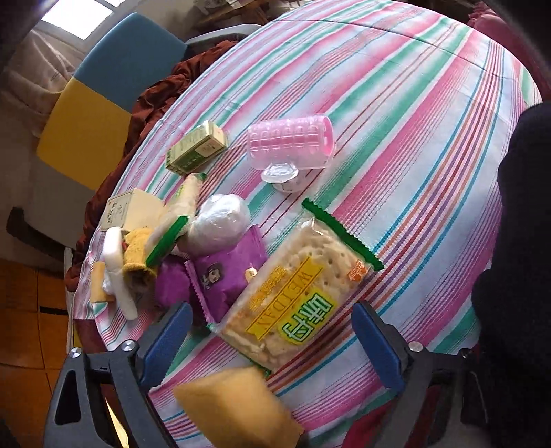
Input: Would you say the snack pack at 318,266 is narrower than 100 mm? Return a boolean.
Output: True
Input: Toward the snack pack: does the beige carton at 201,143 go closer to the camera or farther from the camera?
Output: Closer
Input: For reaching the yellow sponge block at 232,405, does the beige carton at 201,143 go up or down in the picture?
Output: Down
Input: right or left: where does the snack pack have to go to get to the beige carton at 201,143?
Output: Left
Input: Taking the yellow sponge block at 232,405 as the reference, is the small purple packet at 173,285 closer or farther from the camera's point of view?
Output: Farther
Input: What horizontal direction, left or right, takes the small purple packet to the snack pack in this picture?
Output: Right
